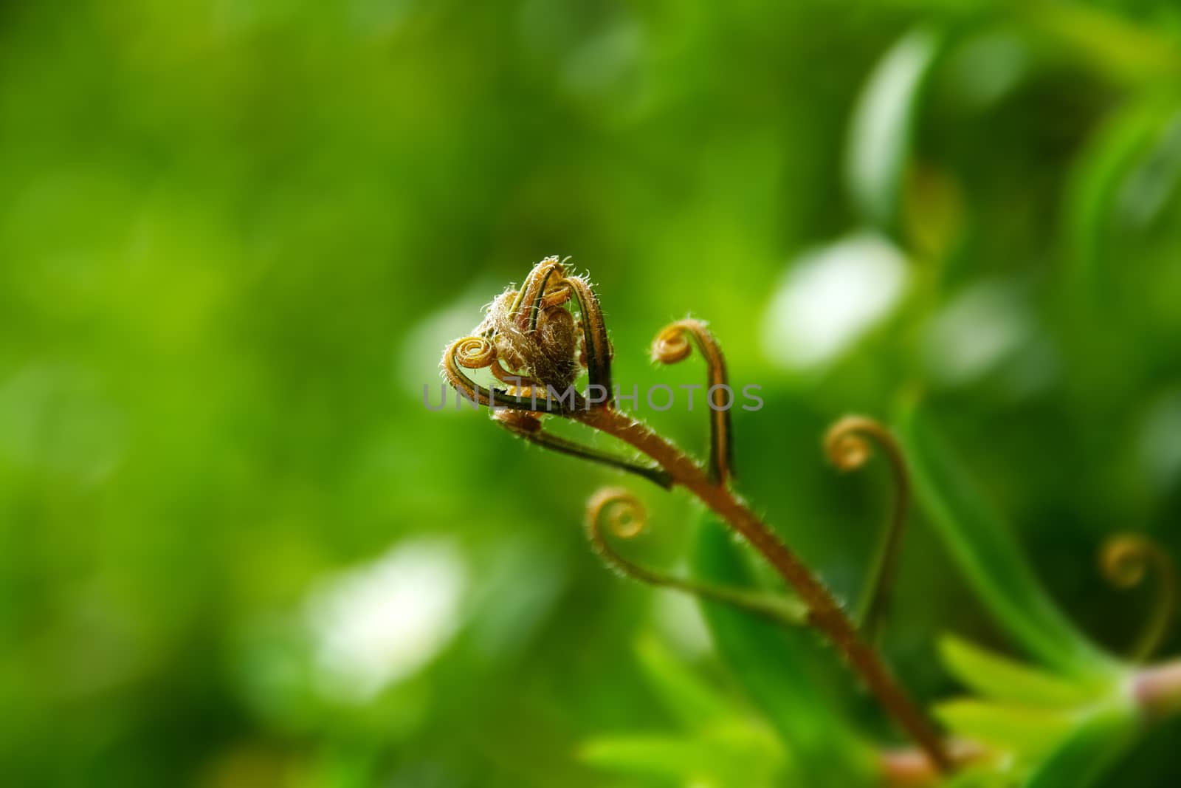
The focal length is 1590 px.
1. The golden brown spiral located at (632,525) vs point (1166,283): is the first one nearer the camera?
yes
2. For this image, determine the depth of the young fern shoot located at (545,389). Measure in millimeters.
Looks like 96 mm.
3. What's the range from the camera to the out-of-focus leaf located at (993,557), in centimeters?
About 11.9 cm.
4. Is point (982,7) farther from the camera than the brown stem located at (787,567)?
yes
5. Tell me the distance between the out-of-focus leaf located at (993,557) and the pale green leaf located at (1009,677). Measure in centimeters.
Around 0.9 cm.
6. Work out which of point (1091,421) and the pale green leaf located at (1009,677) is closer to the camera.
The pale green leaf located at (1009,677) is nearer.
